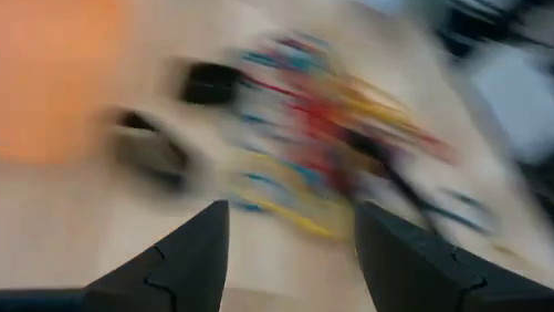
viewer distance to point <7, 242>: 13.5 cm
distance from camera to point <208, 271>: 7.8 cm
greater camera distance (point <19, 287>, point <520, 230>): point <520, 230>
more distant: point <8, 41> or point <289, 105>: point <289, 105>
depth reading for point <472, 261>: 7.0 cm
